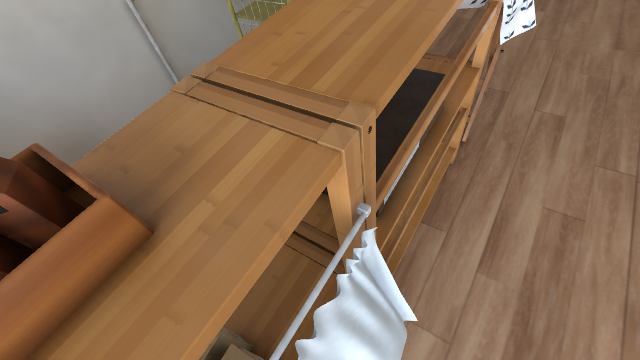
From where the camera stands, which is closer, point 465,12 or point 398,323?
point 398,323

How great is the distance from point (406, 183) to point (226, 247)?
22.14 inches

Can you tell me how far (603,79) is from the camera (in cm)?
149.8

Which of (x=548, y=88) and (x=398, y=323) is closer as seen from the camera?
(x=398, y=323)

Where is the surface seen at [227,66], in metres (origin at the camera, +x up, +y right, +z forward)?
(0.158, -0.129, 0.417)

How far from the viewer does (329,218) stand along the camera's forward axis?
695mm

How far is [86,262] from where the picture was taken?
218mm

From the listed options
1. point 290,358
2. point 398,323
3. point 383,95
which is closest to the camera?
point 383,95

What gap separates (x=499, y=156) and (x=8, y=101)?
6.428ft

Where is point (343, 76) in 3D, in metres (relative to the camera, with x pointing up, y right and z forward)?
(0.125, 0.028, 0.361)

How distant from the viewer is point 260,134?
0.318 meters

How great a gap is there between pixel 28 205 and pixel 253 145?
17.8 centimetres

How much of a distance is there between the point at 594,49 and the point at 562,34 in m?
0.207

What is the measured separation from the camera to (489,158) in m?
1.306

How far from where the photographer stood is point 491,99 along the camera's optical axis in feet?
5.018

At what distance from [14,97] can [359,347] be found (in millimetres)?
1488

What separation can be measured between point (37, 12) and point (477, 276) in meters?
1.827

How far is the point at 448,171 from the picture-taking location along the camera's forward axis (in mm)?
1296

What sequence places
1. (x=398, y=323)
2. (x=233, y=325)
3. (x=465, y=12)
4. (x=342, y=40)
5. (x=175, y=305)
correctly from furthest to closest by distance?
1. (x=465, y=12)
2. (x=398, y=323)
3. (x=233, y=325)
4. (x=342, y=40)
5. (x=175, y=305)

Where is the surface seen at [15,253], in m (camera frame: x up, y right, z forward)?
(-0.058, -0.239, 0.234)

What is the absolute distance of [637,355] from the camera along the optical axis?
82.6 cm

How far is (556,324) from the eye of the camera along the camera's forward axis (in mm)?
898

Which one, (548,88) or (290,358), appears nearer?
(290,358)
